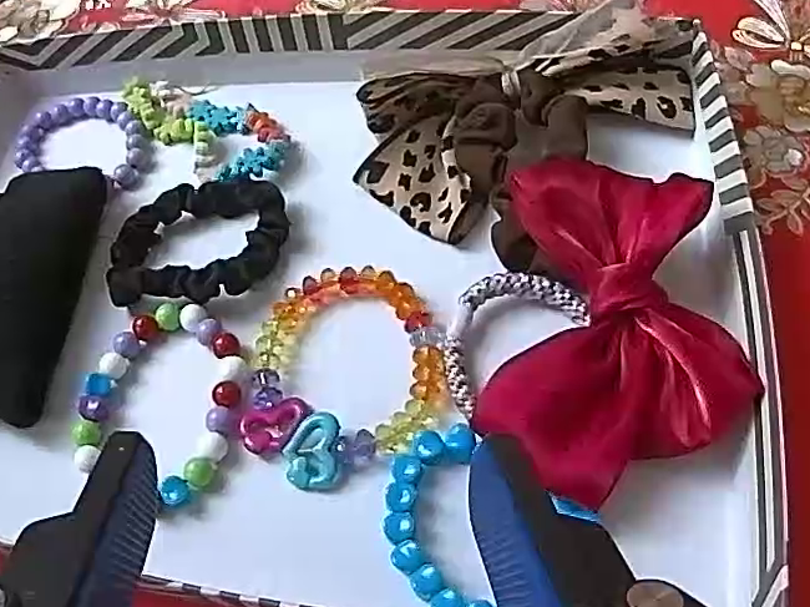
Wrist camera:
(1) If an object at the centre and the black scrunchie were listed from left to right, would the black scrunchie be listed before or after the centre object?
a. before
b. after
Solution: a
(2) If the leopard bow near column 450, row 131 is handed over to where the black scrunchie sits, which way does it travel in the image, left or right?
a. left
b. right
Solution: a
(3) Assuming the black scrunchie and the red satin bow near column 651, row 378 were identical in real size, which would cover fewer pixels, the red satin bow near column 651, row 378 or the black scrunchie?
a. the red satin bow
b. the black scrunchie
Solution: b
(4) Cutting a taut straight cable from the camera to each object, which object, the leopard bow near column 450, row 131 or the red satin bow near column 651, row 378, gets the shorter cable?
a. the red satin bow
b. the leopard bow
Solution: a
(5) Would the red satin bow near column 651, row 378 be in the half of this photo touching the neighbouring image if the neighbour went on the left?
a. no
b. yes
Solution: a
